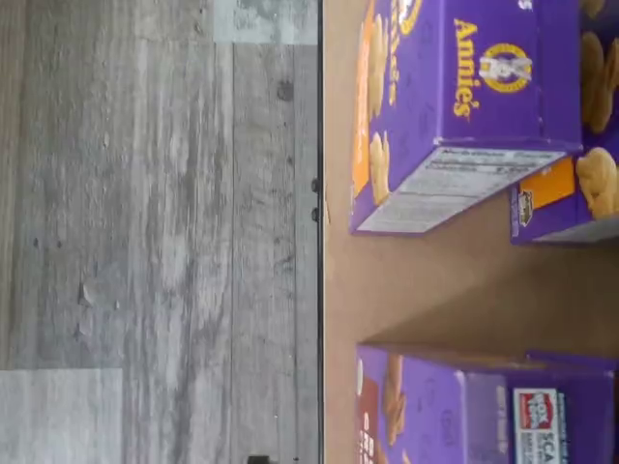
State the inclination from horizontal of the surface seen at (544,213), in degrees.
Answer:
87°
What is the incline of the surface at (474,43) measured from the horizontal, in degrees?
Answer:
1°
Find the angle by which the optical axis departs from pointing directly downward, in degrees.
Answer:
9°
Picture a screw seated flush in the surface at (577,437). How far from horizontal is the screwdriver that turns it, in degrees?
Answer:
83°
